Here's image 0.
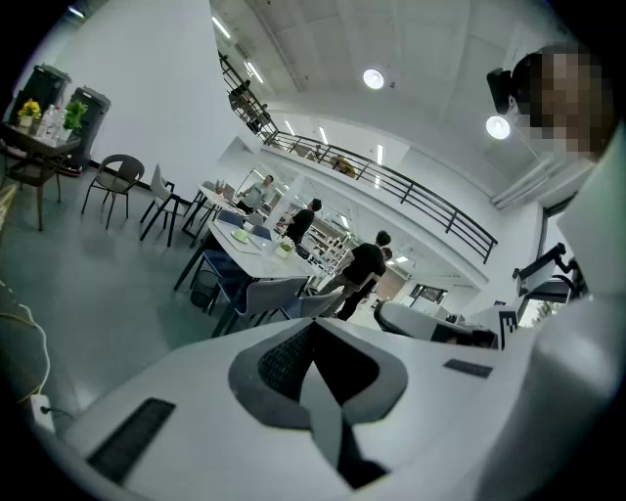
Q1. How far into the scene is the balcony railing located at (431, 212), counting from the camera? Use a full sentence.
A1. The photo places the balcony railing located at (431, 212) at a depth of 9.7 feet.

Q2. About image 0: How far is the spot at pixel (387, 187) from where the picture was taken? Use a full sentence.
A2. In camera coordinates, the spot at pixel (387, 187) has a depth of 10.9 feet.

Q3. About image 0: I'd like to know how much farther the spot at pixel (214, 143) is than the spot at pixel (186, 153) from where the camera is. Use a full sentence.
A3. The additional distance from the camera to the spot at pixel (214, 143), beyond the spot at pixel (186, 153), is 1.1 feet.

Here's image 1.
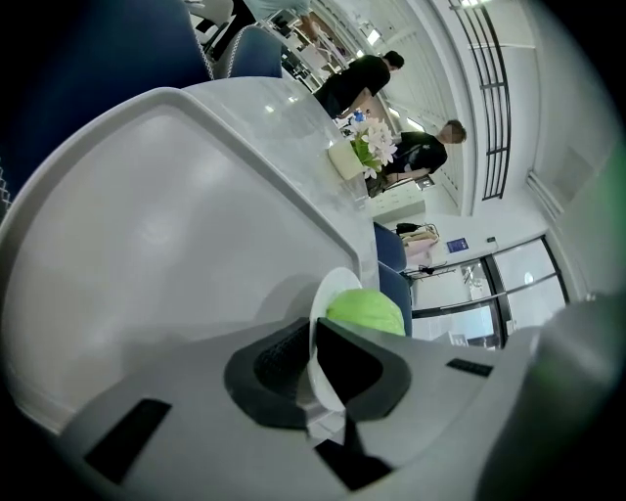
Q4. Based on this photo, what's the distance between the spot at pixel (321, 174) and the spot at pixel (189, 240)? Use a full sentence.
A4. The Euclidean distance from the spot at pixel (321, 174) to the spot at pixel (189, 240) measures 1.0 feet.

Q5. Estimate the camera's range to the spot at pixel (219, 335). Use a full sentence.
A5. From where the picture was taken, the spot at pixel (219, 335) is about 0.3 feet away.

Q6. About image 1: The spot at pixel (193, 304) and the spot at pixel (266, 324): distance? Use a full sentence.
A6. The spot at pixel (193, 304) and the spot at pixel (266, 324) sit about 0.2 feet from each other.

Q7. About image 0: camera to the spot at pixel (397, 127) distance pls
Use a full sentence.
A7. The z-distance from the camera to the spot at pixel (397, 127) is 9.3 feet.

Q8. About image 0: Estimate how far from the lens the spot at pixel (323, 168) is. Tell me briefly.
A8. The spot at pixel (323, 168) sits 12.0 feet from the camera.

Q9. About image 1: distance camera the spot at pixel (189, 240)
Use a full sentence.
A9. The spot at pixel (189, 240) has a depth from the camera of 0.3 feet.

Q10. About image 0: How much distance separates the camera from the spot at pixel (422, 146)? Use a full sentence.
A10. From the lens, the spot at pixel (422, 146) is about 9.5 feet away.

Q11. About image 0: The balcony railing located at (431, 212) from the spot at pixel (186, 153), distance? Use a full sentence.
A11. The straight-line distance between the balcony railing located at (431, 212) and the spot at pixel (186, 153) is 17.8 feet.

